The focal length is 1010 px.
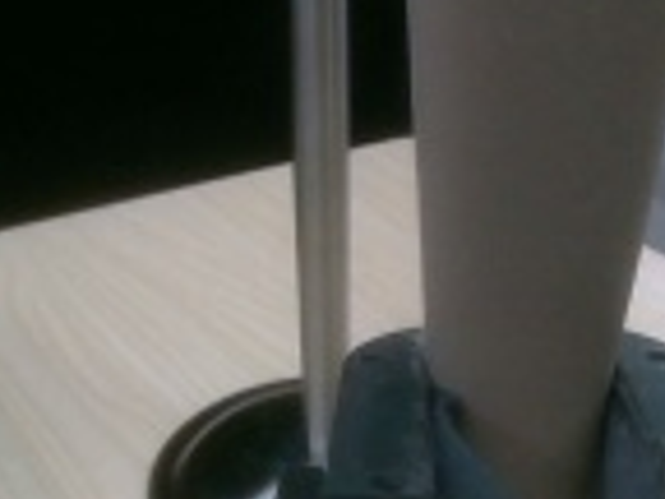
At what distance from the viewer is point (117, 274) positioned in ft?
1.88

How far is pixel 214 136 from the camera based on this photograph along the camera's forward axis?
3.407ft

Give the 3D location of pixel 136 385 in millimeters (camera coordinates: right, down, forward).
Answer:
(-91, 65, 477)

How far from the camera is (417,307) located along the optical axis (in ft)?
1.77

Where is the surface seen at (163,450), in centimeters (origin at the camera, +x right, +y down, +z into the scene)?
(-7.1, 8.6, 42.8)

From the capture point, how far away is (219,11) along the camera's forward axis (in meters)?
1.00

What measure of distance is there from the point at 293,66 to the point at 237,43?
70.5 centimetres

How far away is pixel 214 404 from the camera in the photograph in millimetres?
454

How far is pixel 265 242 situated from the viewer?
1.995 ft

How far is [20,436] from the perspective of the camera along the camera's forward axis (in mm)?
445

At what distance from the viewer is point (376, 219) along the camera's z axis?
634 millimetres

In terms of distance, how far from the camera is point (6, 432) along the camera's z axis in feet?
1.47

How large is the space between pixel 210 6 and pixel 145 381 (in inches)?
23.18

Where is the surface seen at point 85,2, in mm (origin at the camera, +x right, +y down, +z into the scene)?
(-212, -212, 917)
